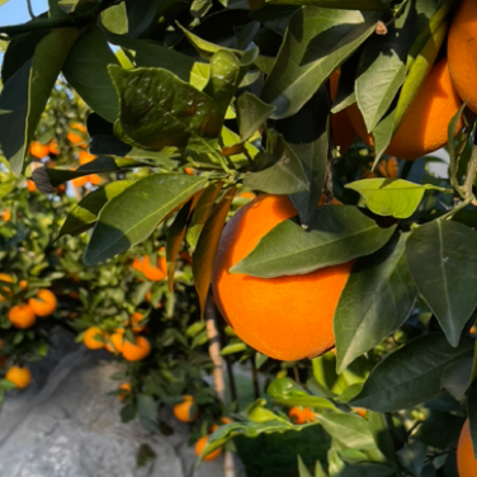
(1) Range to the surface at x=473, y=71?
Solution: 691 mm.
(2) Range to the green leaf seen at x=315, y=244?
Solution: 711 mm.
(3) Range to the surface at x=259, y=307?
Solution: 730 mm.
